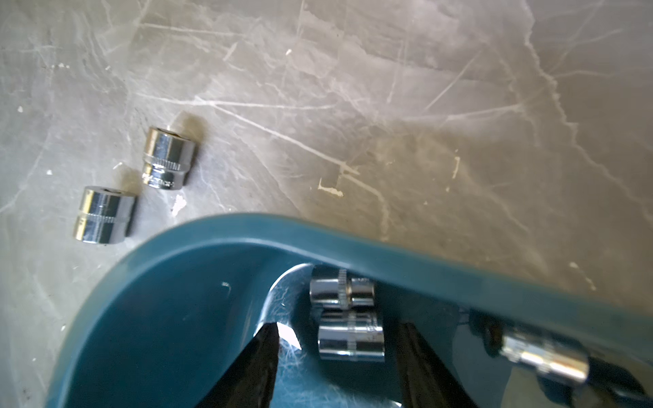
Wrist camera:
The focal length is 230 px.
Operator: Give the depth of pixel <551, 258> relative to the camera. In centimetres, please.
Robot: It's roughly 9.2 cm from the lens.
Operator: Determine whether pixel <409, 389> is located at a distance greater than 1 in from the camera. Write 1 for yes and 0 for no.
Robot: 1
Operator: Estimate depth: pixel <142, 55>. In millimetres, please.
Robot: The camera is 136 mm from pixel <142, 55>.
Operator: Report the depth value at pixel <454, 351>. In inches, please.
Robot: It's about 3.7 in away.
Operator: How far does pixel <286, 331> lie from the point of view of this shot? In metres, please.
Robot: Approximately 0.106 m.
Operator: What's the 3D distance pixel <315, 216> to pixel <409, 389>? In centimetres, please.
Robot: About 7.2 cm, straight-line.
